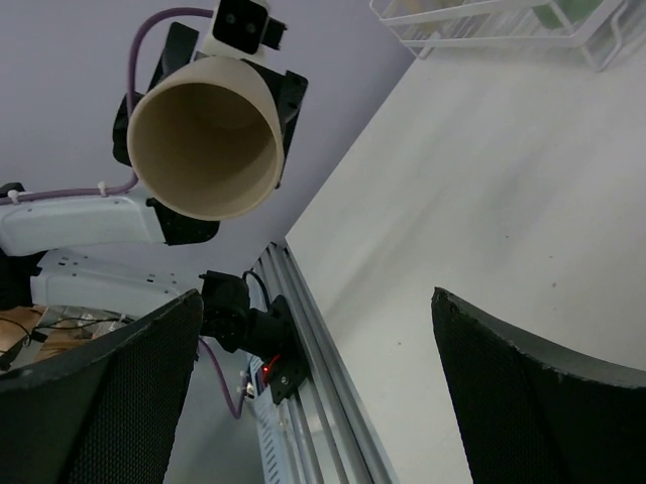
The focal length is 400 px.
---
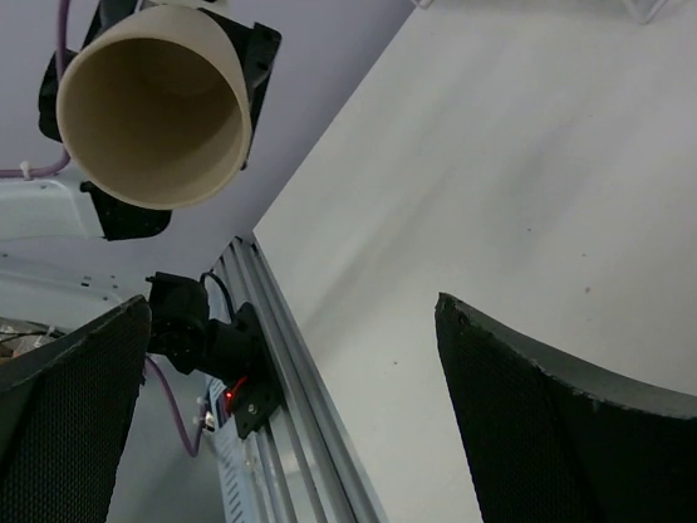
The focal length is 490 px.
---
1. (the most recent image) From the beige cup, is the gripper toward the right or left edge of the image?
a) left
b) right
b)
